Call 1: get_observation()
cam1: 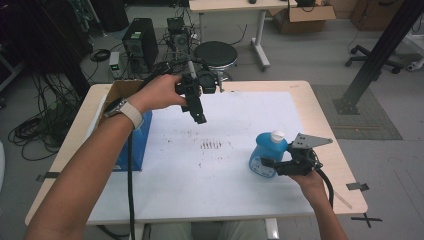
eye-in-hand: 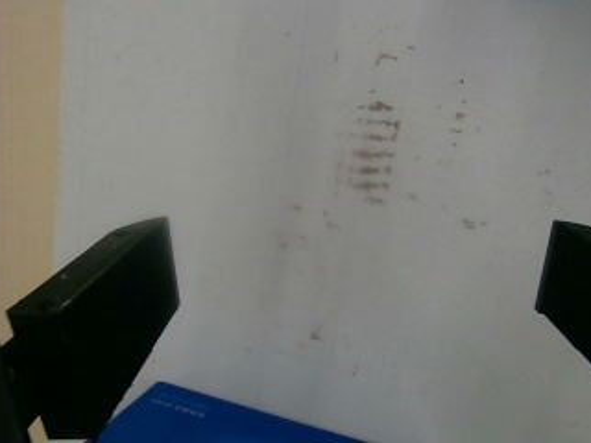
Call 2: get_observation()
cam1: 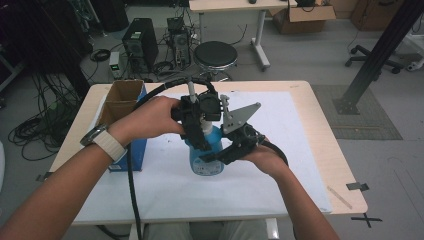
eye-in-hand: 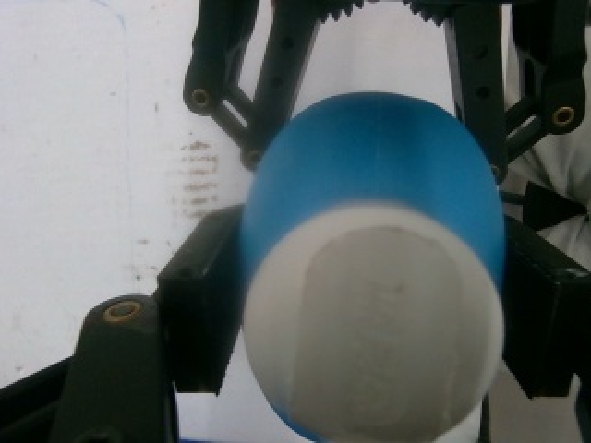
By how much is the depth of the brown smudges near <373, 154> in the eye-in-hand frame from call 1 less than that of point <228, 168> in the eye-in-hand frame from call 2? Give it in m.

0.045

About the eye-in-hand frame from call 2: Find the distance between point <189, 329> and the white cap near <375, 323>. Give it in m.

0.035

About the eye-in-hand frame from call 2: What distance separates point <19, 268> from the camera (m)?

0.368

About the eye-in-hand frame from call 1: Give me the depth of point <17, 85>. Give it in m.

0.377

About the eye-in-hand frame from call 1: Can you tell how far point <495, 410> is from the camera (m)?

0.287

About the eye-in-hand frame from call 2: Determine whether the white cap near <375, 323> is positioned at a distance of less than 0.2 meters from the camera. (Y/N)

Y

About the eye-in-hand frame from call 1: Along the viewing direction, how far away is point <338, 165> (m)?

0.292

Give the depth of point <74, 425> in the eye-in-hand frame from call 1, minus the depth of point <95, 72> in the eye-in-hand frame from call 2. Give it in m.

-0.272

